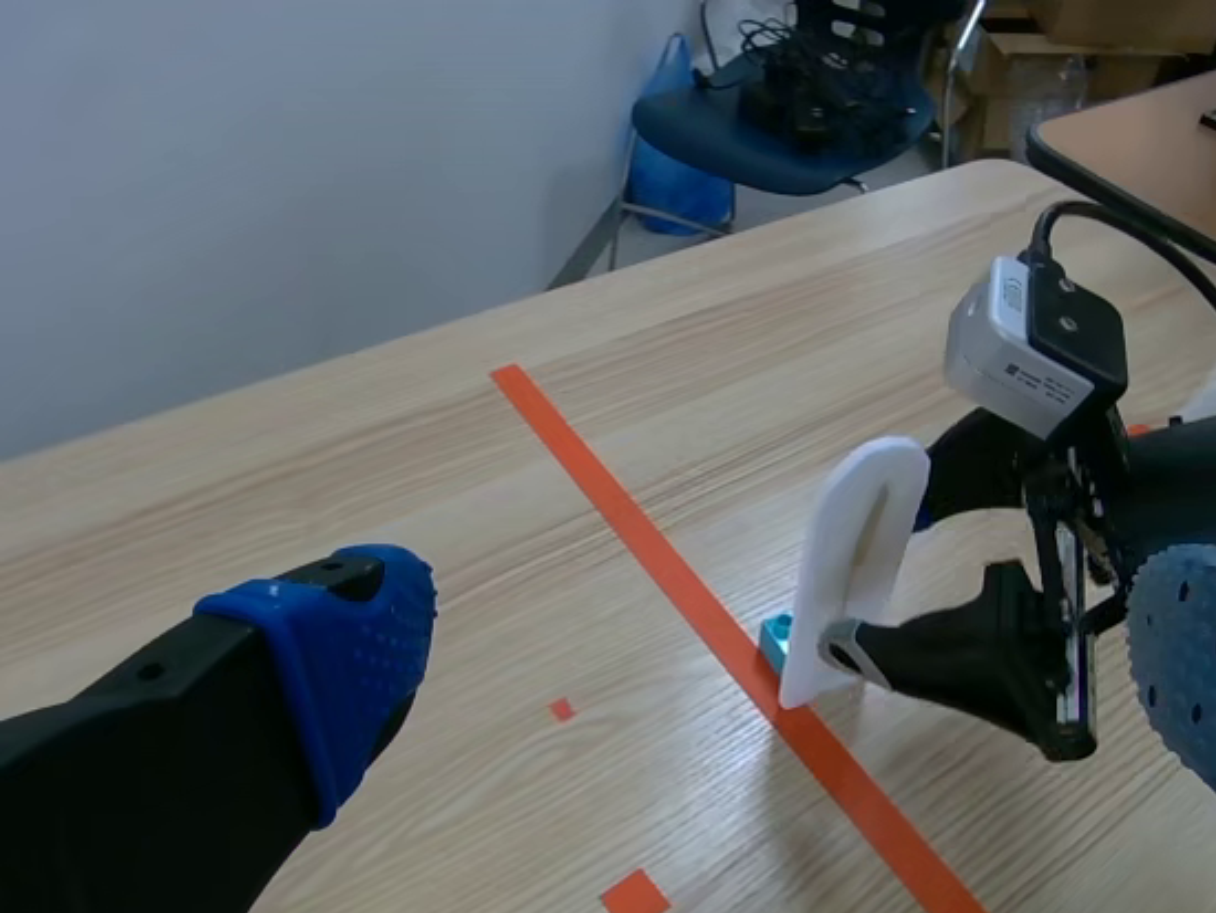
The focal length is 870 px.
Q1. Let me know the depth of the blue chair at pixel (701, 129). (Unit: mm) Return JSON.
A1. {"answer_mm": 1550}

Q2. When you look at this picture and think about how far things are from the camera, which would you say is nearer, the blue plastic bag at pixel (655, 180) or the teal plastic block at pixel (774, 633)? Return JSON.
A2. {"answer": "teal plastic block"}

